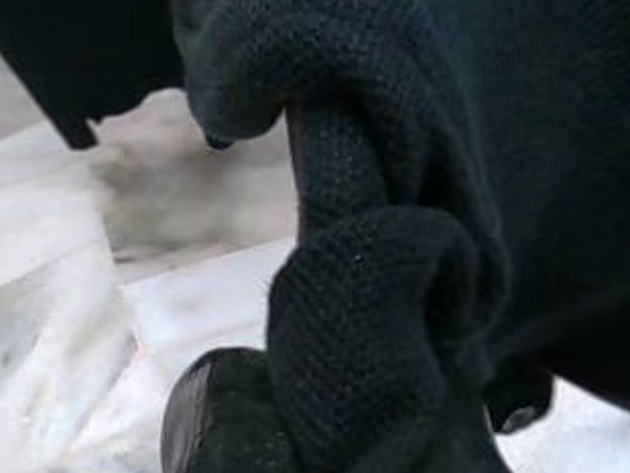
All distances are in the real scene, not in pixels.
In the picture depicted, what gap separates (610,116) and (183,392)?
6.7 cm

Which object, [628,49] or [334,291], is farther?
[628,49]

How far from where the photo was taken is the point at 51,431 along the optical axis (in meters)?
0.961

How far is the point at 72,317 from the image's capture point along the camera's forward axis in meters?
1.058

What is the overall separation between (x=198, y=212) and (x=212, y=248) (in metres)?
0.070

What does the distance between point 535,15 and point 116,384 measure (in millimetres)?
938

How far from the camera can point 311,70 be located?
7.4 cm

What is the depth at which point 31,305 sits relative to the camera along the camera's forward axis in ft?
3.560

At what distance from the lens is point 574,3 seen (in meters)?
0.105

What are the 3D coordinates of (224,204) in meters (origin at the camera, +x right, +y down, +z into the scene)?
(-0.122, -0.042, 1.119)

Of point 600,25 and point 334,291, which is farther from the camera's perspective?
point 600,25

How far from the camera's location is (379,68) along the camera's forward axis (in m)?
0.074

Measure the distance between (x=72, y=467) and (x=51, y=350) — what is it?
6.84 inches

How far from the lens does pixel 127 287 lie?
106.8cm

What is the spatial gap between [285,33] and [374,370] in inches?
1.19

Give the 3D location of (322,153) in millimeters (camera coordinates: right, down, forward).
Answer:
(1, -7, 74)

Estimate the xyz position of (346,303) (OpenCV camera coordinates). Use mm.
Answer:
(3, 6, 67)

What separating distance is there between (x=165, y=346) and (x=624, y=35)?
93.5 cm

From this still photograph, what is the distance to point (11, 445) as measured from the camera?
95.9 centimetres

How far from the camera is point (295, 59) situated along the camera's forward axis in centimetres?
7.4
